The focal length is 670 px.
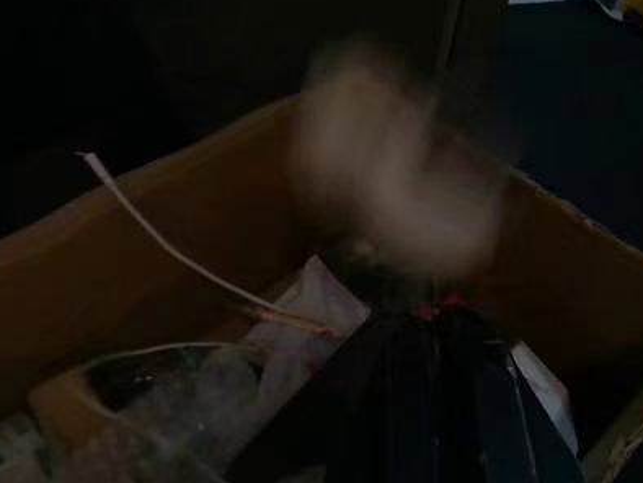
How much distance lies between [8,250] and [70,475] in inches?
4.90

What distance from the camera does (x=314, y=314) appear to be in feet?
1.277

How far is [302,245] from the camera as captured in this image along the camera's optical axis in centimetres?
50.3

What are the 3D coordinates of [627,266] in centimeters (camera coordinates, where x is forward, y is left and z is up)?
(37.3, -17.8, -1.5)

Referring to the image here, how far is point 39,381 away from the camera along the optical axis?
15.36 inches

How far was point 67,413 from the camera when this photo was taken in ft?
1.081

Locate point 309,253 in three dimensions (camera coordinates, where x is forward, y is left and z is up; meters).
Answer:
(0.511, 0.008, -0.009)

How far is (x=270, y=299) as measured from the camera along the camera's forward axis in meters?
0.471

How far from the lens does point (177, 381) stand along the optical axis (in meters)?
0.313

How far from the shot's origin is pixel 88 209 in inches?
14.17

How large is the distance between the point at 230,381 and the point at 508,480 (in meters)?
0.263

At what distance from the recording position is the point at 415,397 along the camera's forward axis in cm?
7.9

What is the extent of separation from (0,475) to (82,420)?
58mm

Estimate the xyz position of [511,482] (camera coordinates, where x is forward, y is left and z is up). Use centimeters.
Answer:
(6.6, -1.9, -2.5)

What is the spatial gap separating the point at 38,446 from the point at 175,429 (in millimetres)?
97

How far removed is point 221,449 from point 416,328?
0.696 ft

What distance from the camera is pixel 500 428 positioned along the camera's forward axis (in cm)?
7.2
